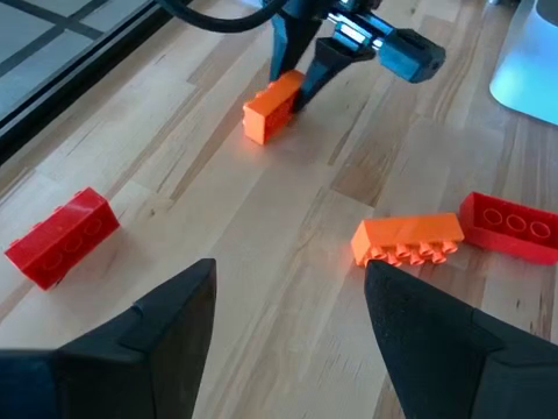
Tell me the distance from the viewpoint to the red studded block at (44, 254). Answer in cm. Close to 22.4 centimeters.
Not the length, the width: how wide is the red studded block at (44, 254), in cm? Best guess: 3.3 centimeters.
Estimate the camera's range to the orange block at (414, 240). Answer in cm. Its depth is about 23.7 centimeters.
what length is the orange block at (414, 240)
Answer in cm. 7.0 centimeters, roughly.
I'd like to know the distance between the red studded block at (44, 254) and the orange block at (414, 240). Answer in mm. Roughly 227 millimeters.
